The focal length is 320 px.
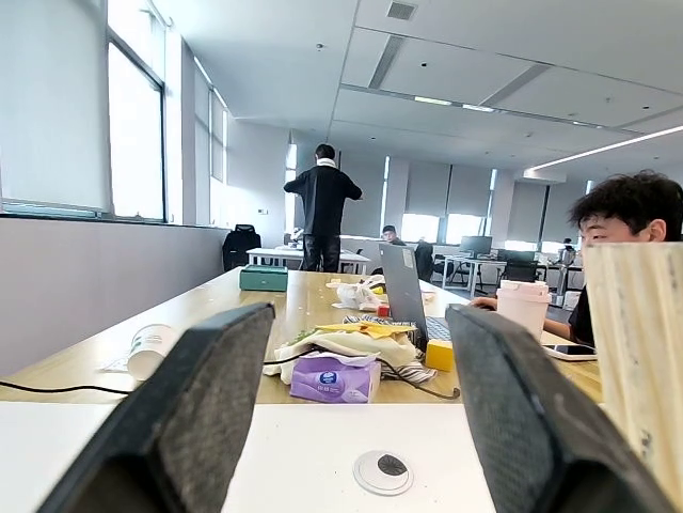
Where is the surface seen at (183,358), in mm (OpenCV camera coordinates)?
(-33, 15, 63)

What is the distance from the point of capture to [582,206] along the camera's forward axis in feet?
2.635

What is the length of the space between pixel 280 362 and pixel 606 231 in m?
0.804

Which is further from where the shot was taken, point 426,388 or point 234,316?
point 426,388

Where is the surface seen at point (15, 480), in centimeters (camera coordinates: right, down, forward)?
(-28.4, 16.9, 26.4)

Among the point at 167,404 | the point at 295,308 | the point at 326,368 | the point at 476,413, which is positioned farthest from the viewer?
the point at 295,308

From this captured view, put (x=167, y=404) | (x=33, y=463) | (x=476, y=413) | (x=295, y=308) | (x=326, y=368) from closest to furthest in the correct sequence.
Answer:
(x=167, y=404) < (x=476, y=413) < (x=33, y=463) < (x=326, y=368) < (x=295, y=308)

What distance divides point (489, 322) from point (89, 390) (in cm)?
53.3

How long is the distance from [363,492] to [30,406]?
38.8 cm

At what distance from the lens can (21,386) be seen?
41.5cm

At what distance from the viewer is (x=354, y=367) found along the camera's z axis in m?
0.472

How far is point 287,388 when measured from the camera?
0.499m

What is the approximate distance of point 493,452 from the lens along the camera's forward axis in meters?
0.069

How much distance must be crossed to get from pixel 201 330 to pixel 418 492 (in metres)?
0.304

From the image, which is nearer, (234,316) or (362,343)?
(234,316)

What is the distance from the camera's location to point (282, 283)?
121.5cm

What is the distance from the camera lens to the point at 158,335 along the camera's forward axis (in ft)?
1.729

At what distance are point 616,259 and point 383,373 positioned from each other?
47.4 centimetres

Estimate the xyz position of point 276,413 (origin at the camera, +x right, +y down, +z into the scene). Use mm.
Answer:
(-90, 160, 392)

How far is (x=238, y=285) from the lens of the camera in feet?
3.914

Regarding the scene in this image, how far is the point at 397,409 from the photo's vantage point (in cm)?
42.5

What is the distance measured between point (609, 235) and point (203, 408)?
96.3 cm

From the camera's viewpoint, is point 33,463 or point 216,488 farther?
point 33,463
